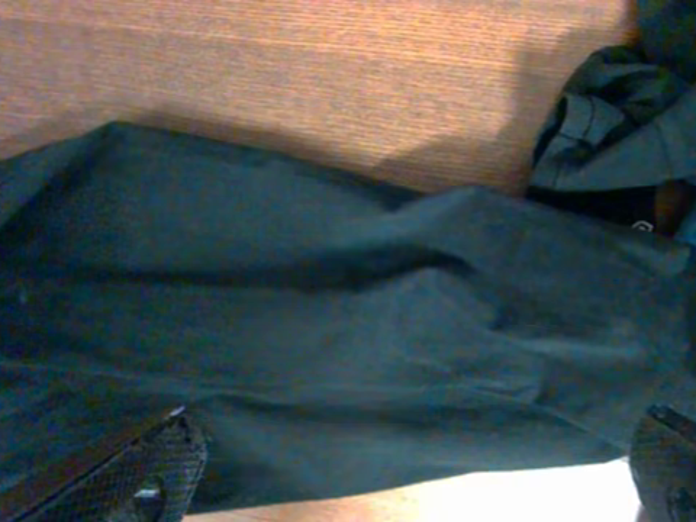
How far forward is the dark fabric seen at [398, 338], measured from the fingertips along where the gripper points? Answer: 19 centimetres.
Sighting down the gripper, is the dark fabric seen at [398, 338] within 4.7 centimetres of that line? Answer: No.
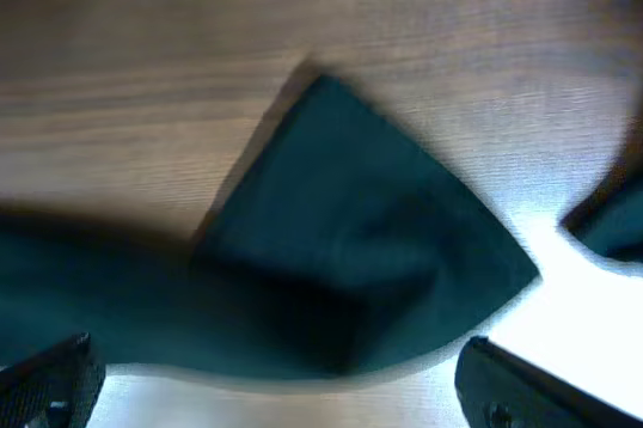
How far forward is the dark fabric seen at [357, 261], measured from the fingertips along where the gripper points? Answer: 10 centimetres.
Sighting down the gripper, is the dark fabric seen at [357, 261] within 2 centimetres of that line? Answer: No.
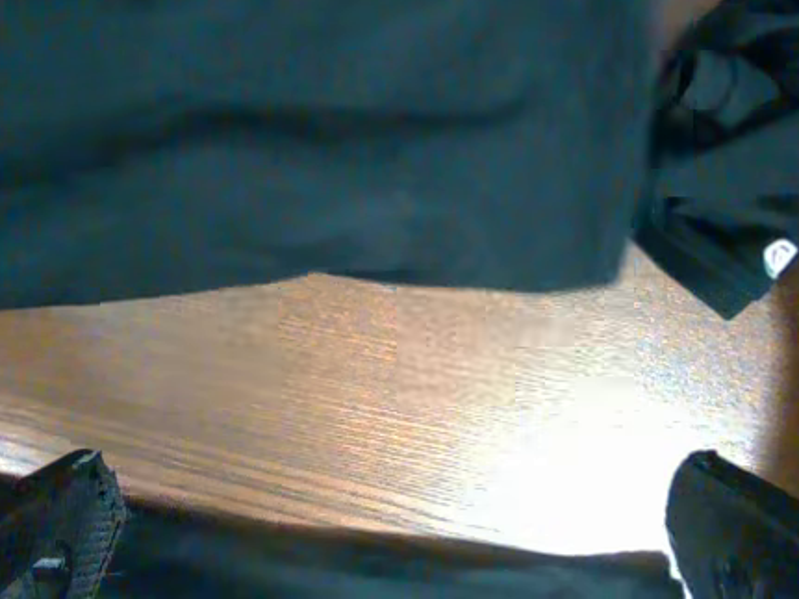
How far forward is the dark fabric seen at [89, 143], measured from the fingertips along where the gripper points? Answer: 20 centimetres.
